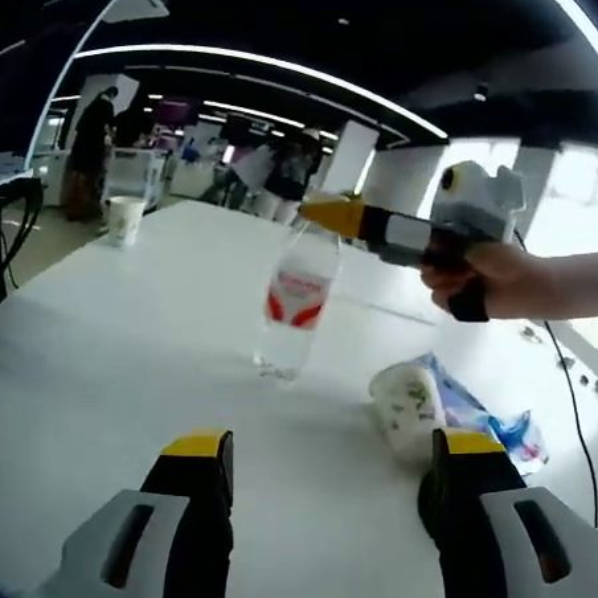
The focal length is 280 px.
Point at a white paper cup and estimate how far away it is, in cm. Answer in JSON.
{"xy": [126, 207], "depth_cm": 36.1}
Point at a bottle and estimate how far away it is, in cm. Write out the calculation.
Position in the image: (311, 259)
Edge pixels: (266, 291), (322, 310)
Apparent size = √((322 − 266)² + (310 − 291)²) = 59 px
True size ≈ 5.0 cm
Depth = focal length × true size ÷ apparent size = 280 × 5.0 ÷ 59 = 23.7 cm
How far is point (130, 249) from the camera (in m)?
0.402
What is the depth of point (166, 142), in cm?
241.3
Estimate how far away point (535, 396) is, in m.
0.478
